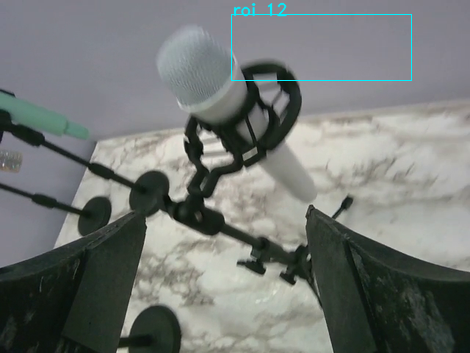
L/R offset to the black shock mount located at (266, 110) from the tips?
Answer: My estimate is 3.0 centimetres right.
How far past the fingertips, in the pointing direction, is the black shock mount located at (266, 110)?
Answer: About 10.6 centimetres.
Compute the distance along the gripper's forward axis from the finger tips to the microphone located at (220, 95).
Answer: Close to 7.5 centimetres.
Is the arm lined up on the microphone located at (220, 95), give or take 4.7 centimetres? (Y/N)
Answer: Y
